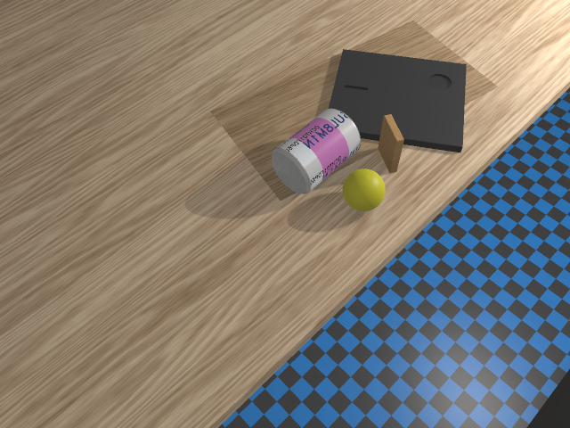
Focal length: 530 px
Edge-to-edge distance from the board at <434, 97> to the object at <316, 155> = 1 cm
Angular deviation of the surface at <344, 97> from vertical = 90 degrees
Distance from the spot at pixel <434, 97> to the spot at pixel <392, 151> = 16 cm
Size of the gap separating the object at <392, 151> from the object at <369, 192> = 4 cm
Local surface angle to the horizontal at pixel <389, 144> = 90 degrees
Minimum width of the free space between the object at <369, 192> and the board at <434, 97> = 9 cm
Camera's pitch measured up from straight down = 34 degrees
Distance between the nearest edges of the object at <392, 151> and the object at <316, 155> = 3 cm
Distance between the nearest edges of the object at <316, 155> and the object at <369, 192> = 2 cm
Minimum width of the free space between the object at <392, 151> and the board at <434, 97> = 1 cm
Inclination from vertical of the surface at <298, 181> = 0 degrees
